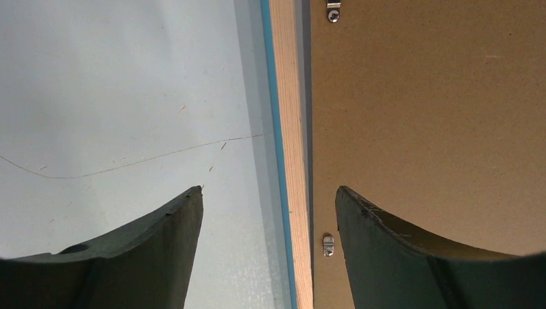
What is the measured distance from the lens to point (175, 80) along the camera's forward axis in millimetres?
186

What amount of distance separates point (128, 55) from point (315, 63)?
0.385 feet

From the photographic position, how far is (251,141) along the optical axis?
21.2cm

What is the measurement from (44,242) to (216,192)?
122 mm

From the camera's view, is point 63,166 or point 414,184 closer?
point 63,166

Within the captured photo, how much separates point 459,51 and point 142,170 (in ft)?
0.78

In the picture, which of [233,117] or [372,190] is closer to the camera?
[233,117]

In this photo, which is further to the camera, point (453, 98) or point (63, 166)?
point (453, 98)

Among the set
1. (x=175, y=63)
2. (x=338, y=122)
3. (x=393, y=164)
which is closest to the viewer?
(x=175, y=63)

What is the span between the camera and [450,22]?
0.658 feet

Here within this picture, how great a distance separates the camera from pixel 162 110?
190mm

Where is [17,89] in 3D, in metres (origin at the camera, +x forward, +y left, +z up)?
(0.167, 0.147, 0.037)

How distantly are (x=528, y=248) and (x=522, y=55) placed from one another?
19.9 centimetres

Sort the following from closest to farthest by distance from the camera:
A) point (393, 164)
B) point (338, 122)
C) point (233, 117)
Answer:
1. point (233, 117)
2. point (338, 122)
3. point (393, 164)

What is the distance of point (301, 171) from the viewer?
0.23m

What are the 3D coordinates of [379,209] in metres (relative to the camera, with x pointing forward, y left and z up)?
(0.110, -0.040, -0.020)

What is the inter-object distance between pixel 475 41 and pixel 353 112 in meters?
0.10

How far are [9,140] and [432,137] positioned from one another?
298mm

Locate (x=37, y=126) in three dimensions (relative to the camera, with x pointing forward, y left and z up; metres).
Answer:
(0.176, 0.143, 0.017)

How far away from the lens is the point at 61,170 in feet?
0.62

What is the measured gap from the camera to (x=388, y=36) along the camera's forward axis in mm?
199

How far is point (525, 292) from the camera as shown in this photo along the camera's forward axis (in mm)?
43

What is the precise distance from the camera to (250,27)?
7.29 inches
